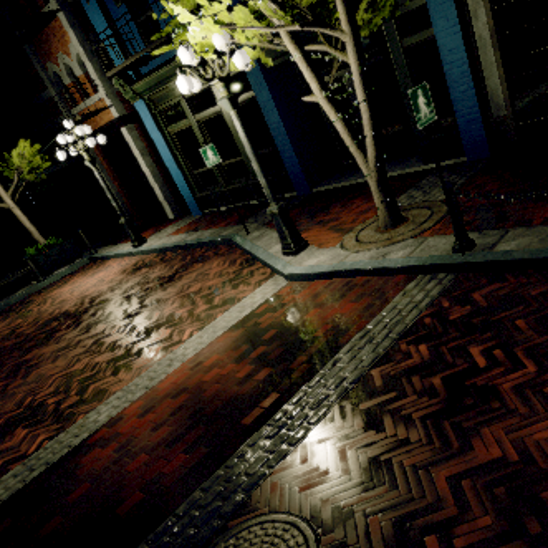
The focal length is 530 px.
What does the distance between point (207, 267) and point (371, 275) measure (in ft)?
17.2

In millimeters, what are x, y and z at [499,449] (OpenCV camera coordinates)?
(1581, 1230, 3391)

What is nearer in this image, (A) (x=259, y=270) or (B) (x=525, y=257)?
(B) (x=525, y=257)

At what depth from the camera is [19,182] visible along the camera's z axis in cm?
2035

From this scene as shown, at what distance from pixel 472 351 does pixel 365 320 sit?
174cm

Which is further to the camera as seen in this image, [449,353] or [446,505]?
[449,353]

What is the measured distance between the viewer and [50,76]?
2058 cm

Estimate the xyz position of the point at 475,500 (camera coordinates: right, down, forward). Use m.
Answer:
(1.30, 1.46, 3.09)

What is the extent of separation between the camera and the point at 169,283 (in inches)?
468

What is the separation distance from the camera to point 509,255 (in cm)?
577

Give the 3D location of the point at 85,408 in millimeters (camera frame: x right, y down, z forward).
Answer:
(-2487, 1861, 7482)

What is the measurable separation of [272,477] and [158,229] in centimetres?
1538

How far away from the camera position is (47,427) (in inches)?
292

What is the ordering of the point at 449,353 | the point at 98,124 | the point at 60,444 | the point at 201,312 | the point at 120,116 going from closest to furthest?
the point at 449,353, the point at 60,444, the point at 201,312, the point at 120,116, the point at 98,124

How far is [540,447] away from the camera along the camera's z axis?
3.23 metres

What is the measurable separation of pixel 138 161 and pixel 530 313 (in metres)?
17.3

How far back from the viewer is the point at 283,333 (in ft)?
22.6

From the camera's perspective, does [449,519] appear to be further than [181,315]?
No

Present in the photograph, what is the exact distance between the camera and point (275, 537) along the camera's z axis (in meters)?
3.61

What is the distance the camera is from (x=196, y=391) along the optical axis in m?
6.43

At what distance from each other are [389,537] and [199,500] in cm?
188

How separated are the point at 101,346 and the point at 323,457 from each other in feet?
21.3

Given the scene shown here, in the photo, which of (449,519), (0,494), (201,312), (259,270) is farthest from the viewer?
(259,270)
